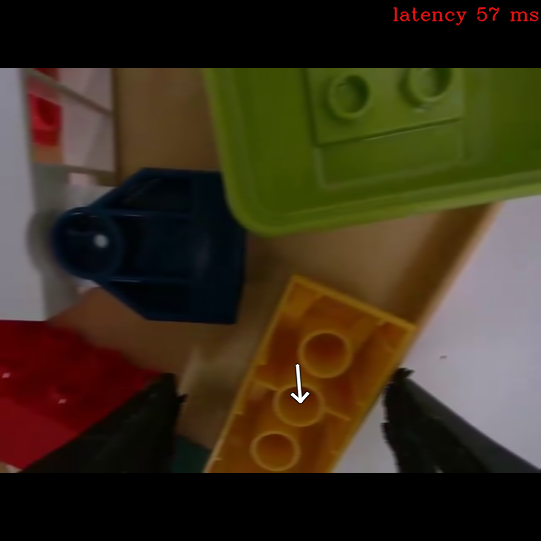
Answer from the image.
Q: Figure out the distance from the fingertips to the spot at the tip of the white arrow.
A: 0.3 inches
